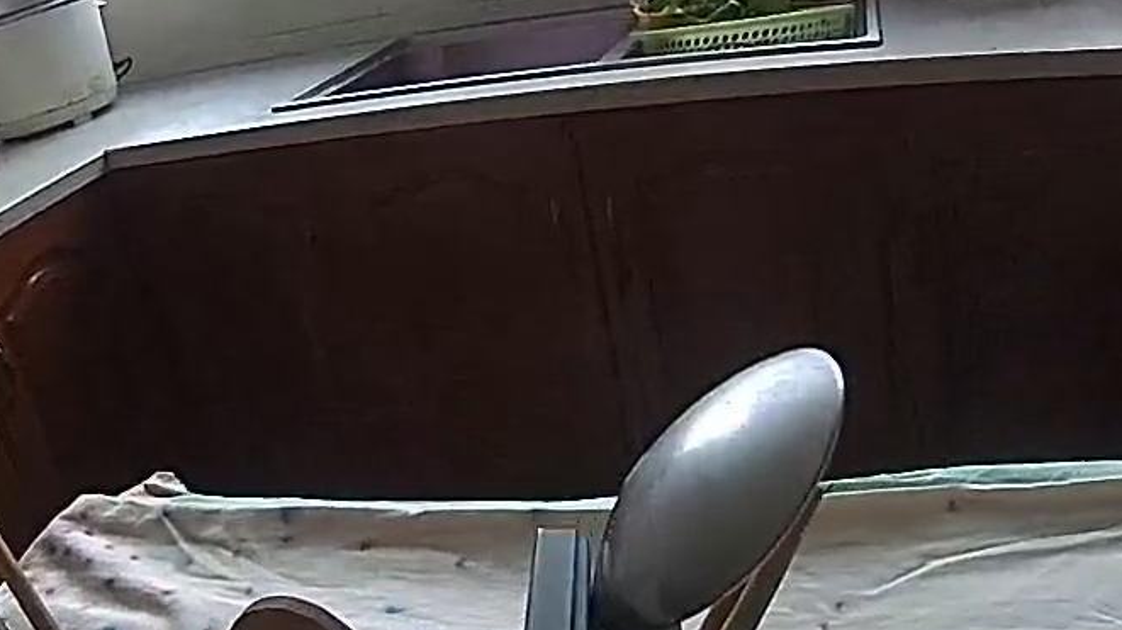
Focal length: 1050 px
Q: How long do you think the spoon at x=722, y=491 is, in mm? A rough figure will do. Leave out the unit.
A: 36
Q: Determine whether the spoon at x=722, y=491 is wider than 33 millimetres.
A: No.
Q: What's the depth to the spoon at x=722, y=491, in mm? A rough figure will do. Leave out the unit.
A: 102
